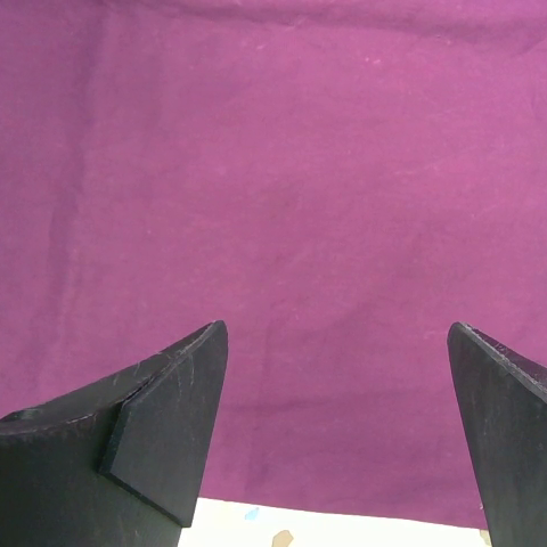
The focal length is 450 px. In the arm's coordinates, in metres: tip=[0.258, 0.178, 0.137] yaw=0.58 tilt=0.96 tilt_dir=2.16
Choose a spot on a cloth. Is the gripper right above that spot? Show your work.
Cloth: pixel (341, 179)
Going straight down, the gripper lands at: (343, 326)
Gap right in the picture ≈ -0.001 m
Gap up in the picture ≈ 0.088 m
Picture right, in the arm's axes = (cos(yaw), sin(yaw)) = (cos(0.58), sin(0.58)) = (0.836, 0.548)
Picture up, in the arm's axes = (-sin(yaw), cos(yaw)) = (-0.548, 0.836)
Move = gap right * picture right + gap up * picture up = -0.001 * (0.836, 0.548) + 0.088 * (-0.548, 0.836) = (-0.049, 0.073) m
Goal = tip + move = (0.258, 0.178) + (-0.049, 0.073) = (0.209, 0.251) m
Distance to move = sqrt((-0.049)^2 + 0.073^2) = 0.088 m
Lined up (within 0.02 m)? 0.088 >= 0.02, so no
